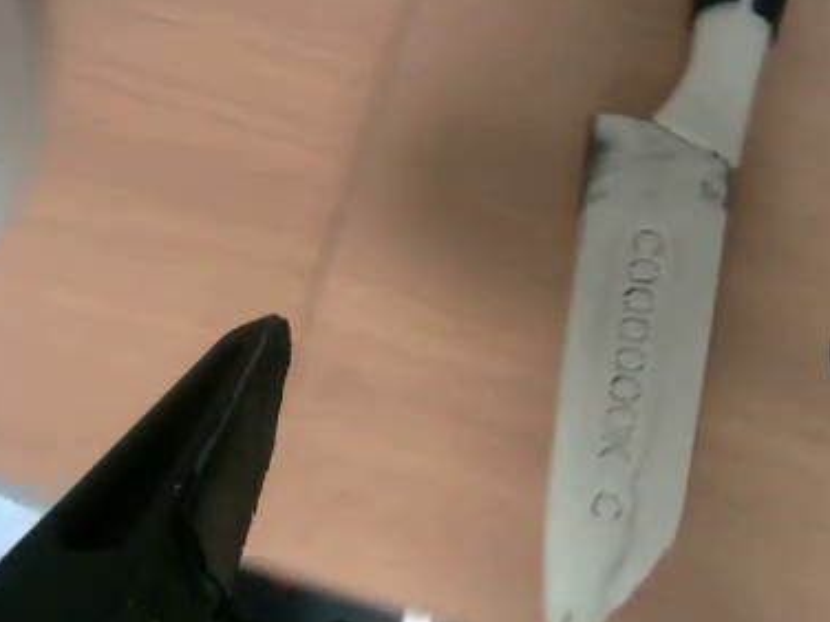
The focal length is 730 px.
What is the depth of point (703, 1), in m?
0.24
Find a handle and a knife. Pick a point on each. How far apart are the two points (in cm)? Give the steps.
Handle: at (709, 102), depth: about 23.8 cm
Knife: at (665, 157), depth: about 23.9 cm
Gap in the image plane: about 2.3 cm
Depth gap = 23.9 - 23.8 = 0.1 cm
Straight-line distance = sqrt(gap in the image plane^2 + depth gap^2) = sqrt(2.3^2 + 0.1^2) = 2.3 cm
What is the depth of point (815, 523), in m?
0.24
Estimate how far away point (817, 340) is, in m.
0.24
